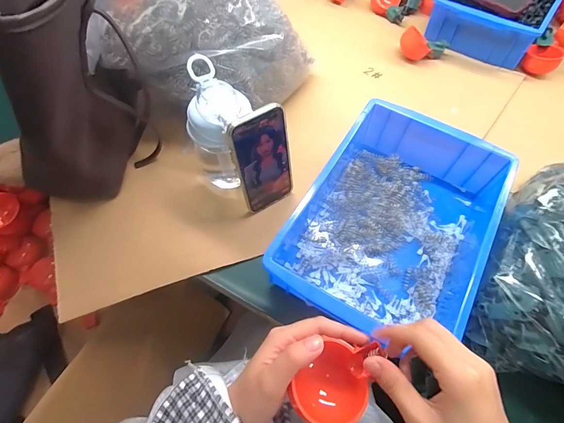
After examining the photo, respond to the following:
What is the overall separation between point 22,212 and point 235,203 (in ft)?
1.230

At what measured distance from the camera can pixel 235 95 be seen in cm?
39.4

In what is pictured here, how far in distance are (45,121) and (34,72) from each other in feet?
0.175

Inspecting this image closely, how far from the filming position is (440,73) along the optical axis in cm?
65.0

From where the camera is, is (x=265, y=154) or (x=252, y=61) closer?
(x=265, y=154)

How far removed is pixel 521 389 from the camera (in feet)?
1.210

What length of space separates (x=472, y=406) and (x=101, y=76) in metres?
0.568

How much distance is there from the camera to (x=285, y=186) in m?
0.472

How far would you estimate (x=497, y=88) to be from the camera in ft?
2.049

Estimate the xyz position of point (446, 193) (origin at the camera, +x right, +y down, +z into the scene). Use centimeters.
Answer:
(24.1, -2.7, 48.9)

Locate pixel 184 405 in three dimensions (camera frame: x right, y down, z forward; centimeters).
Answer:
(-8.1, 16.2, 28.0)

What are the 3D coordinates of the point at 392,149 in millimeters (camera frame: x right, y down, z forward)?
(168, -95, 510)

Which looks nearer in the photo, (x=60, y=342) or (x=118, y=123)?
(x=118, y=123)

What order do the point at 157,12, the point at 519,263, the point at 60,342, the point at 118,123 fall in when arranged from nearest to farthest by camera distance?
the point at 519,263
the point at 157,12
the point at 118,123
the point at 60,342

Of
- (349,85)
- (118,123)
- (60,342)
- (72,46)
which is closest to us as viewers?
(72,46)

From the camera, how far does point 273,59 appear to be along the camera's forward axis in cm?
49.8

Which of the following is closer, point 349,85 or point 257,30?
point 257,30

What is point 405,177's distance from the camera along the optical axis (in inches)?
19.08

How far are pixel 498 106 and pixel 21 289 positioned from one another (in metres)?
0.897

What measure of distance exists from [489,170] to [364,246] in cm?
20.2

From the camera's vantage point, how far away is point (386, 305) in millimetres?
406

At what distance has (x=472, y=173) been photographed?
1.549ft

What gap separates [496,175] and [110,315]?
580 mm
